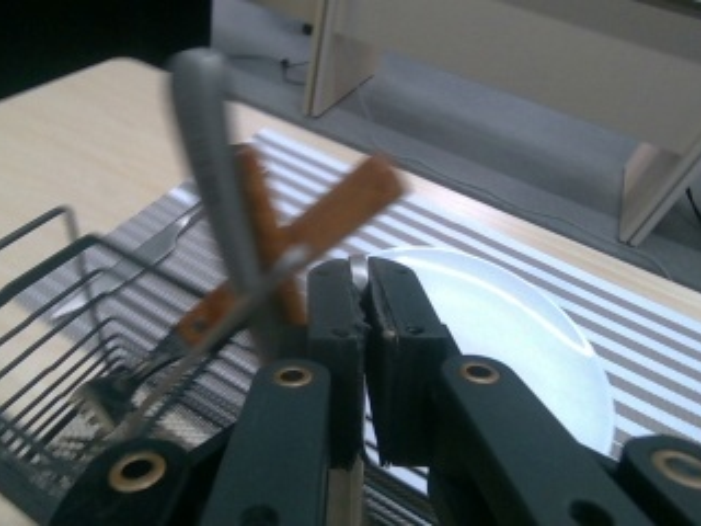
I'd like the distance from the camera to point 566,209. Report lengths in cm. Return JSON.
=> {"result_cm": 175.2}
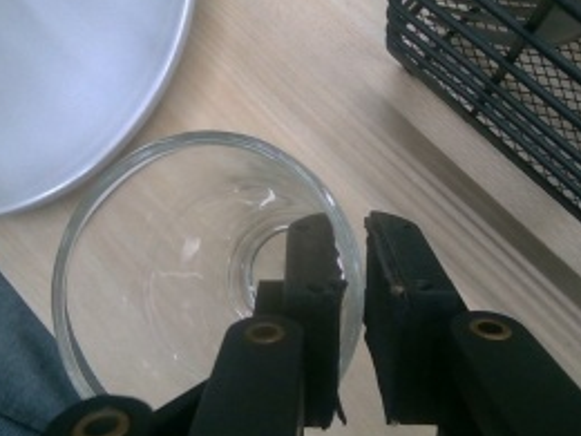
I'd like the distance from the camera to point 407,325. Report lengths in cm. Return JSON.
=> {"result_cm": 7.7}
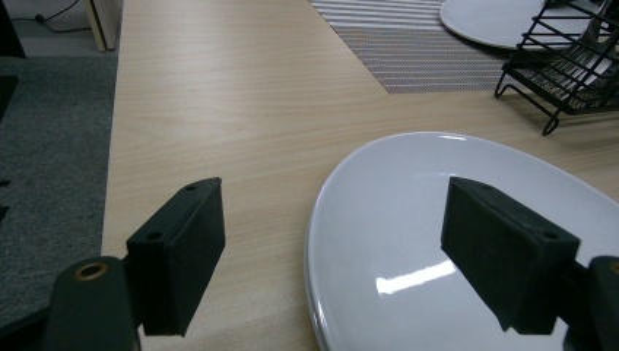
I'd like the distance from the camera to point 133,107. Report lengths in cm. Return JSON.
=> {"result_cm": 22.1}
